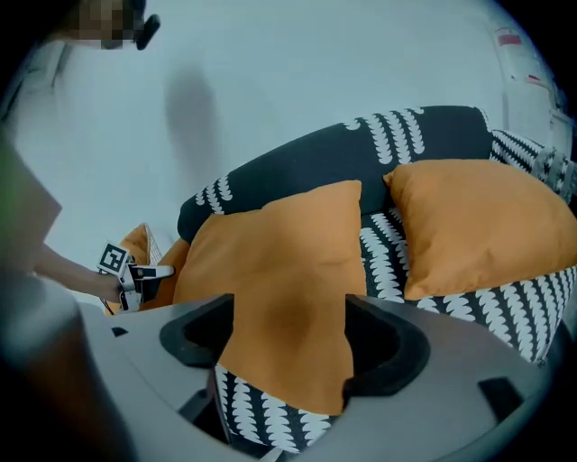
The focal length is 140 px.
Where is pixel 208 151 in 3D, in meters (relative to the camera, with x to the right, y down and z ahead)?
(-0.292, -0.284, 0.435)

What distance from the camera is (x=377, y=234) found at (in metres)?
0.349

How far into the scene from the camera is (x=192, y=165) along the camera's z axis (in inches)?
18.33

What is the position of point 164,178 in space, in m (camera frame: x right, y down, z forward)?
(-0.570, -0.226, 0.493)

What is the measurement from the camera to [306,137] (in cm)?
37.7

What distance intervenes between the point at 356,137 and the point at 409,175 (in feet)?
0.611

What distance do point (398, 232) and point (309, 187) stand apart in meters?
0.290

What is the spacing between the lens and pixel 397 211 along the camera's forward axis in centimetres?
37.3

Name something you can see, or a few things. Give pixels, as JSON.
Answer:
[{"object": "pale wall", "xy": [194, 98]}]

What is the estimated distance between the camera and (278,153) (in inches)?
15.74

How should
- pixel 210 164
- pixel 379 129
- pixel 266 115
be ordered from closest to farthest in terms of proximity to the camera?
pixel 379 129
pixel 266 115
pixel 210 164

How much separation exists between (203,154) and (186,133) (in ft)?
0.384

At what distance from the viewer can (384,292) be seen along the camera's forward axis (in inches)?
8.22

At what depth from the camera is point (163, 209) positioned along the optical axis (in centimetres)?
59.0

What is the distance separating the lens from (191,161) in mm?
455

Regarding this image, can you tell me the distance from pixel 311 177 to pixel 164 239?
3.125 feet

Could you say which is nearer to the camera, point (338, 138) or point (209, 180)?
point (338, 138)

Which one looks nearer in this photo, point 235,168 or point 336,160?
point 336,160
